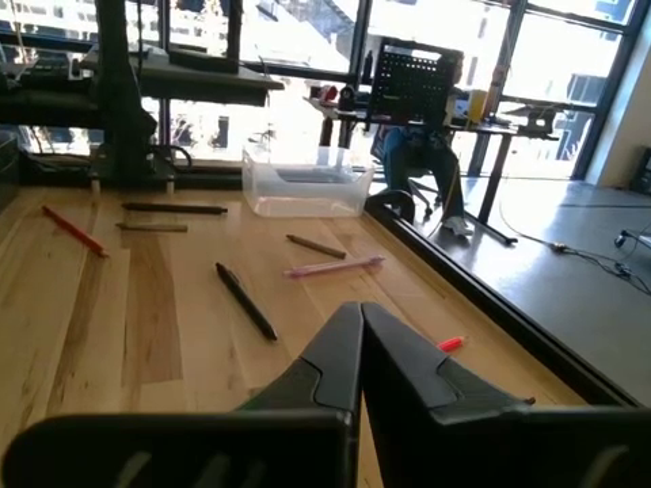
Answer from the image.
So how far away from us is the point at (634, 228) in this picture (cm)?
Around 385.8 centimeters
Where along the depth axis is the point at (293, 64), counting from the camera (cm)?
Around 343.4 centimeters
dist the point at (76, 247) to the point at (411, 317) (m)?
Around 0.384 meters
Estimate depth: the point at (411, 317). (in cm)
Around 46.5 centimeters
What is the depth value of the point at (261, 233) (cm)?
Around 60.7 centimeters
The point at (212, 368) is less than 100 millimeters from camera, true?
No
